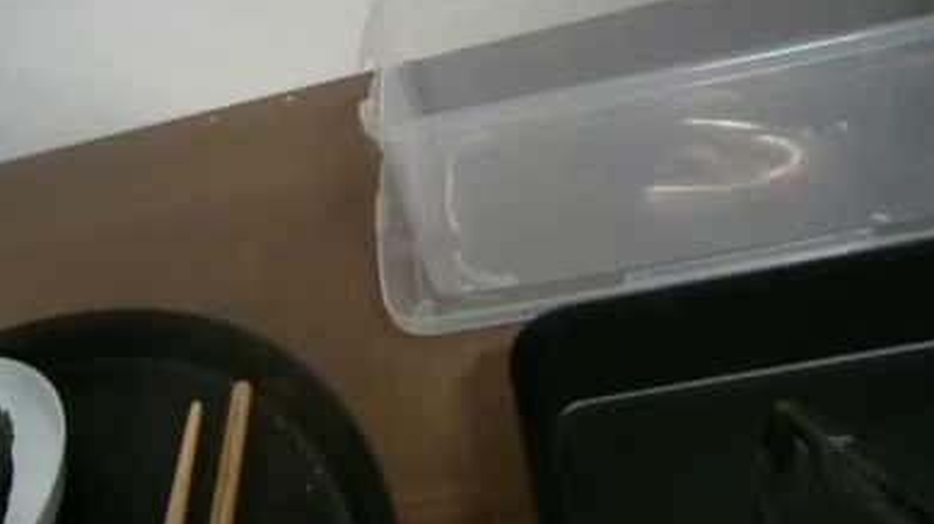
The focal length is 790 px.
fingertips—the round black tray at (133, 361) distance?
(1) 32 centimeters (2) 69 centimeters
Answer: 1
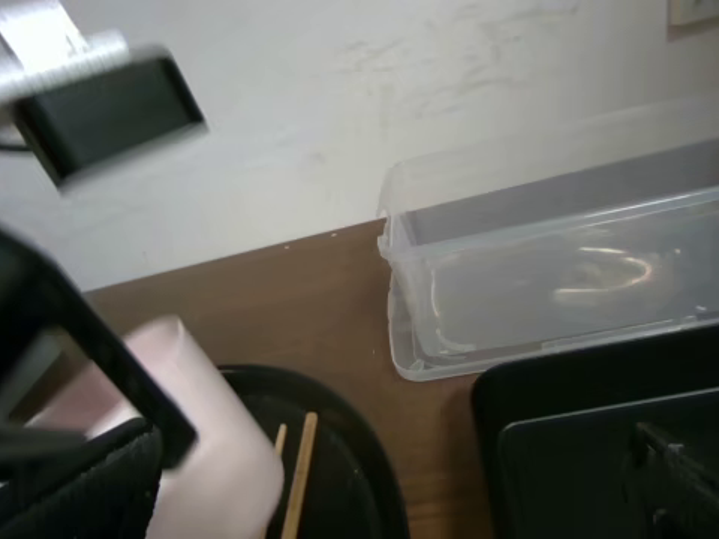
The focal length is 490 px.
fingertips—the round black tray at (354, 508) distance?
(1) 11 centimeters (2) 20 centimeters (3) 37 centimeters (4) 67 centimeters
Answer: 2
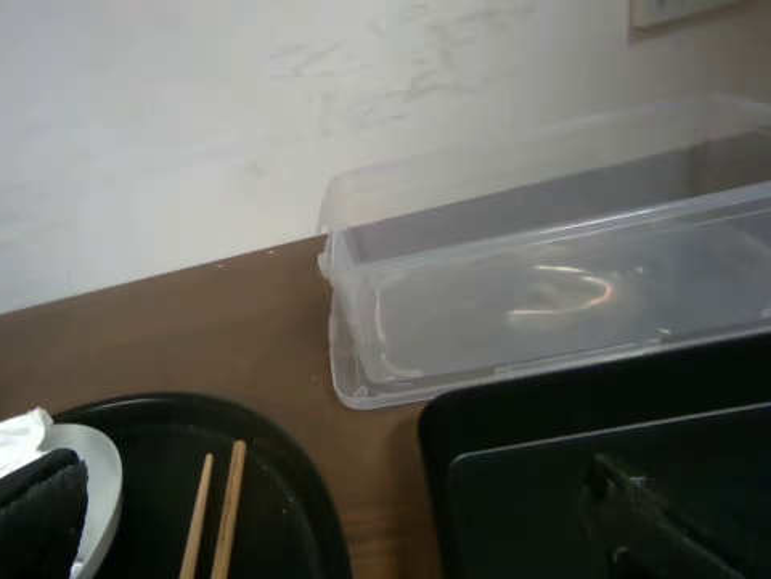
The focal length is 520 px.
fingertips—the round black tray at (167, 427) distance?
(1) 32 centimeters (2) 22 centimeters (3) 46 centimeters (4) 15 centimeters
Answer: 1
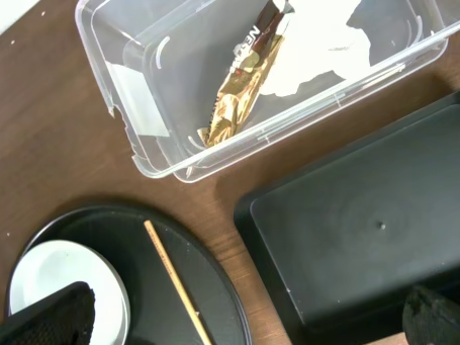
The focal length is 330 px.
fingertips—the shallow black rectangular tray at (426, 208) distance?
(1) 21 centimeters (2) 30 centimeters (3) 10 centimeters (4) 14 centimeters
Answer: 2
